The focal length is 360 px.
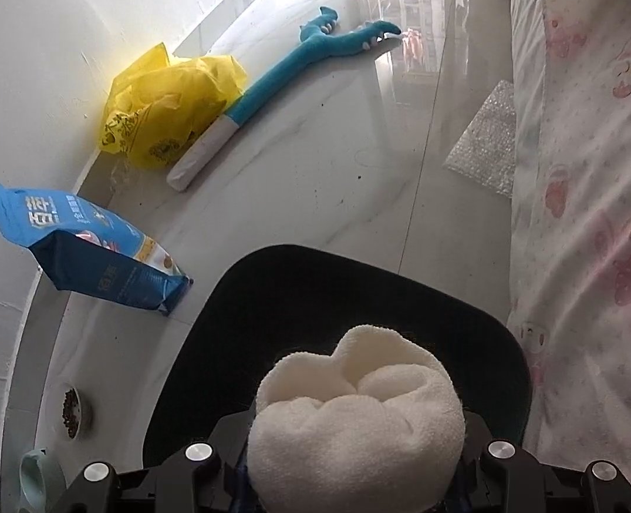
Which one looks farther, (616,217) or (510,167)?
(510,167)

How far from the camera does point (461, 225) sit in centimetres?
51.7

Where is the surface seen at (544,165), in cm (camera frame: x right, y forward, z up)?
(14.9, 20.0, 6.4)

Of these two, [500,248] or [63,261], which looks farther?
[500,248]

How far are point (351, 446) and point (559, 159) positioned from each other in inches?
8.03

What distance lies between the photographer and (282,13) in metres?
0.954

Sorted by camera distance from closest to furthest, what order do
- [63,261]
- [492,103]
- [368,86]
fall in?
[63,261]
[492,103]
[368,86]

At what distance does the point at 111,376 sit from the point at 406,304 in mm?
606

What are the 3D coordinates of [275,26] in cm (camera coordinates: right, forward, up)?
(-13.4, 92.0, 68.8)

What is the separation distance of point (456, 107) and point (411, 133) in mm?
114

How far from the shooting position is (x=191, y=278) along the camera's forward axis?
0.611m

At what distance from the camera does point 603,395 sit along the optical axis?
0.094 meters

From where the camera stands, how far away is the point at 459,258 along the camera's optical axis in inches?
19.59

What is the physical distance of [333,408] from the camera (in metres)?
0.077

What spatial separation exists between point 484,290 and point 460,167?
218 millimetres

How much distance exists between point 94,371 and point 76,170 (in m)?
0.437

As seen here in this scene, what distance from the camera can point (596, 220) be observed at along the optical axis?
0.127 metres

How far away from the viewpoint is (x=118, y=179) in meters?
0.747

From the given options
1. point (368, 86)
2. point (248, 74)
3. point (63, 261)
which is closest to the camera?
point (63, 261)

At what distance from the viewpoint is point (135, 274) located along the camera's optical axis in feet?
1.658

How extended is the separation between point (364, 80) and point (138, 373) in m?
0.730

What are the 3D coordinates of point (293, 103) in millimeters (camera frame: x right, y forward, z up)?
(-53, 730, 331)

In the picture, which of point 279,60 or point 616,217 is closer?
point 616,217
